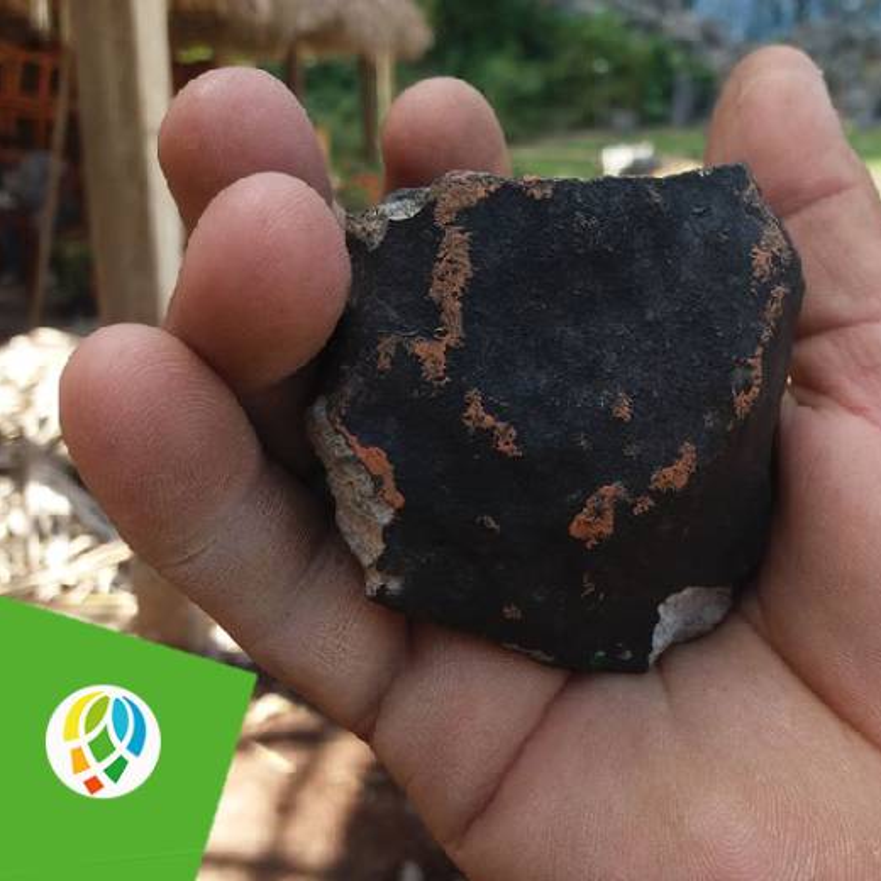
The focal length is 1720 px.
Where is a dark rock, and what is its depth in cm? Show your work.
Position in the image: (561, 407)
Edge pixels: (473, 631), (649, 180)
Size in pixels = √((649 − 473)² + (631 − 180)²) = 484 px
Actual size ≈ 7.8 cm
Depth = focal length × actual size / size in pixels = 1720 × 7.8 / 484 = 27.7 cm
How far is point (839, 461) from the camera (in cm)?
28.6
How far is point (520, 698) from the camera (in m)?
0.28
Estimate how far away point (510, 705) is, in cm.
27.4
